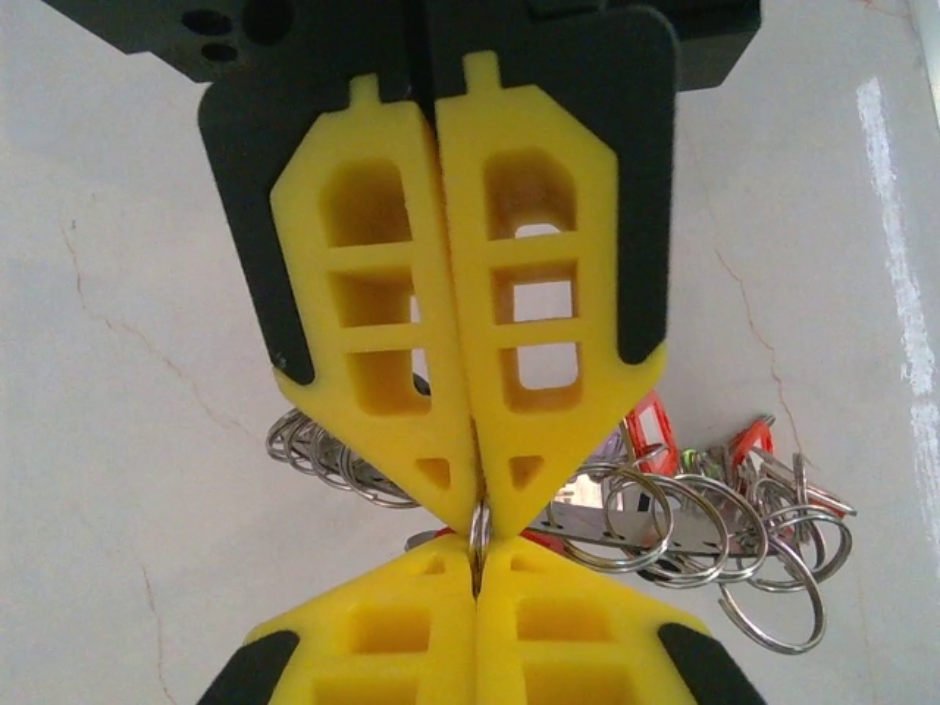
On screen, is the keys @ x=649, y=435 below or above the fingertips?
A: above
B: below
A: above
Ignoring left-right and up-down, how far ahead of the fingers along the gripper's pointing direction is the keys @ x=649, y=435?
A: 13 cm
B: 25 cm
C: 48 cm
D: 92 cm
A: 13 cm
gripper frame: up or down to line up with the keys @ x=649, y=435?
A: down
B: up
A: down
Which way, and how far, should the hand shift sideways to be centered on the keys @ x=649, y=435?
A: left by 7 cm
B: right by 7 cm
B: right by 7 cm
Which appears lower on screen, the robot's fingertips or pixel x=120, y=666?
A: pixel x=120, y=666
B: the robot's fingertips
A: pixel x=120, y=666
